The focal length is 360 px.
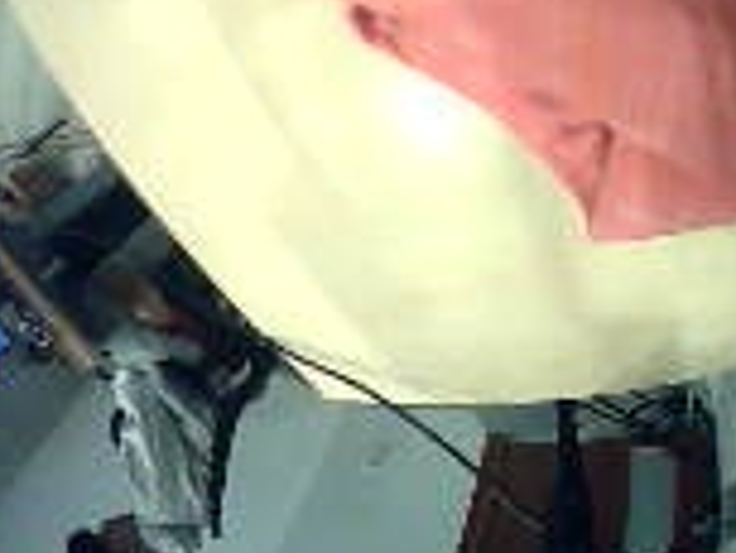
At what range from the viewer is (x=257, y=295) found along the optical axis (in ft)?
1.010

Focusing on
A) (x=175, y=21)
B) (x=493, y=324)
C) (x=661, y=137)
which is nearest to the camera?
(x=661, y=137)

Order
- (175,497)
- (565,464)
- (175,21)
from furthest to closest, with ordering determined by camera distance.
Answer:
(175,497)
(565,464)
(175,21)

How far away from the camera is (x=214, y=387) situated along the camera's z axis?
3.443ft

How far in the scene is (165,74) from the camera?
0.173 m

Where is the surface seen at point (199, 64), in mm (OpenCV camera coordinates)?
(-92, -115, 163)

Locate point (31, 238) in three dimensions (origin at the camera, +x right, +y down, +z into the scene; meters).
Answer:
(-0.852, -0.067, 0.682)

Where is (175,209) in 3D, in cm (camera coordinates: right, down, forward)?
(-15.7, -5.2, 26.5)

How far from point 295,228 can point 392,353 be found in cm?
13.2

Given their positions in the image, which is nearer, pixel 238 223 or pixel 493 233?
pixel 493 233

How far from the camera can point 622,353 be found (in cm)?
21.0

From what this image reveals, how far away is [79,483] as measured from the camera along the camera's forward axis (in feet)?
4.655

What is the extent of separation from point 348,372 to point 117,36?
1.103 feet

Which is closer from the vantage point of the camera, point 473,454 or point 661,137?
point 661,137

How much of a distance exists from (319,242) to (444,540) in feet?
5.143

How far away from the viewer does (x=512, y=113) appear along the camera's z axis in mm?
98

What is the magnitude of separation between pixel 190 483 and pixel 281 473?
1.050 meters

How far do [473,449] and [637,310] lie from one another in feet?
5.201

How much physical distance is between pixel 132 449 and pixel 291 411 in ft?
4.382

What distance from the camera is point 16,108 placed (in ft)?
5.051

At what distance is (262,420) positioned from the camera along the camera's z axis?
82.40 inches

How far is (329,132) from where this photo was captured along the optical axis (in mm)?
171
